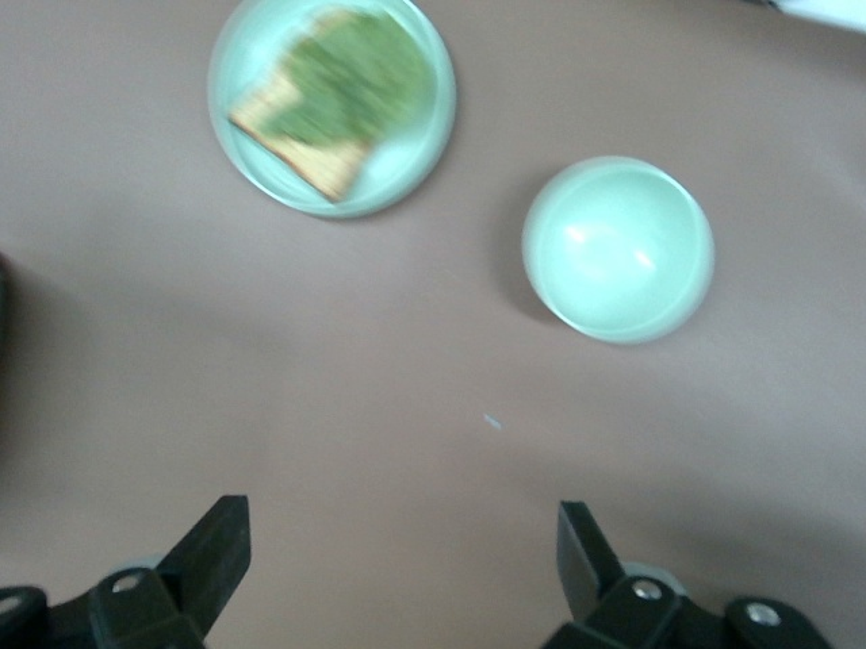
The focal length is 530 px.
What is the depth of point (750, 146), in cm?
43.9
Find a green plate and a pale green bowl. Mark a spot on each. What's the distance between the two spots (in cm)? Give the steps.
Green plate: at (405, 156), depth: about 45.1 cm
Pale green bowl: at (620, 248), depth: about 44.0 cm
Gap in the image plane: about 19.9 cm
Depth gap = 45.1 - 44.0 = 1.1 cm
Straight-line distance = sqrt(gap in the image plane^2 + depth gap^2) = sqrt(19.9^2 + 1.1^2) = 19.9 cm
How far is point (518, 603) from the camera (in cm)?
47.8
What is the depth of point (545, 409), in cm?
46.5
